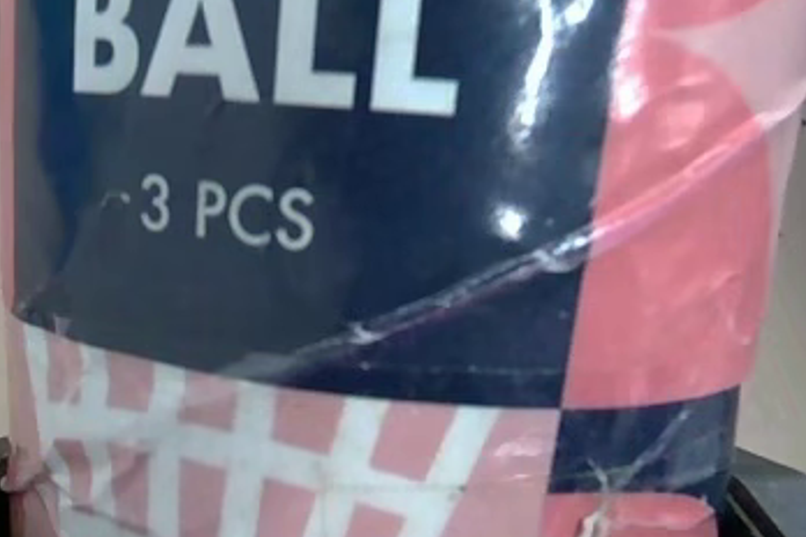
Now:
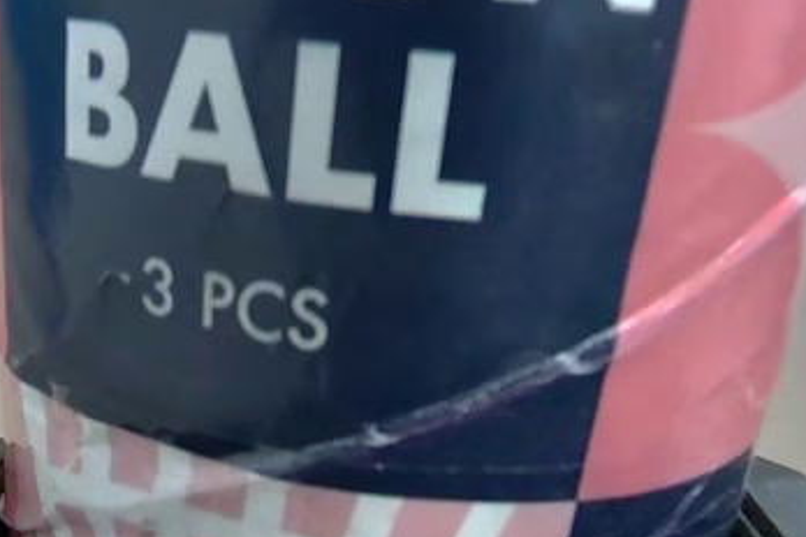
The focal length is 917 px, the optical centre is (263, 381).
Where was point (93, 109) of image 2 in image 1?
moved
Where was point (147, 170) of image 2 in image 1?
moved
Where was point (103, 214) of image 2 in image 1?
moved
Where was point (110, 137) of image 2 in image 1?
moved
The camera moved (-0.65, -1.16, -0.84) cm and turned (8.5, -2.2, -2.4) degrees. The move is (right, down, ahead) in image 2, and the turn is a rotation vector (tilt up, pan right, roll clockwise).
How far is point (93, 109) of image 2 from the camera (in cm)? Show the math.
Match in image 1: it moved, so can't triangulate
Estimated depth ≈ 5.9 cm
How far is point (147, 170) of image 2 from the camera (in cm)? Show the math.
Match in image 1: it moved, so can't triangulate
Estimated depth ≈ 5.8 cm
